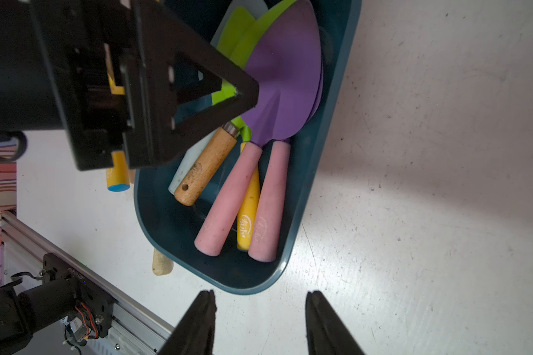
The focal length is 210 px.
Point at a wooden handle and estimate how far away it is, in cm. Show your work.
Pixel: (223, 141)
Endpoints: (181, 203), (228, 133)
Apparent size = √((228 − 181)² + (203 − 133)²) = 84 px
Physical size ≈ 8.1 cm
Distance = focal length × physical size ÷ apparent size = 210 × 8.1 ÷ 84 = 20.2 cm
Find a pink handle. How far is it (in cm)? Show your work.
Pixel: (213, 233)
Endpoints: (204, 253), (257, 146)
Apparent size = √((257 − 204)² + (253 − 146)²) = 119 px
Physical size ≈ 10.6 cm
Distance = focal length × physical size ÷ apparent size = 210 × 10.6 ÷ 119 = 18.7 cm
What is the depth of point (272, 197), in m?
0.19
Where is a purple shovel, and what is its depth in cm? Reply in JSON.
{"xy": [283, 65], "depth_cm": 18.5}
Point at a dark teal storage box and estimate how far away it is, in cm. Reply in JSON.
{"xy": [170, 222], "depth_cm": 22.1}
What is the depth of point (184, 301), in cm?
28.3
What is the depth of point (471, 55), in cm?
15.3
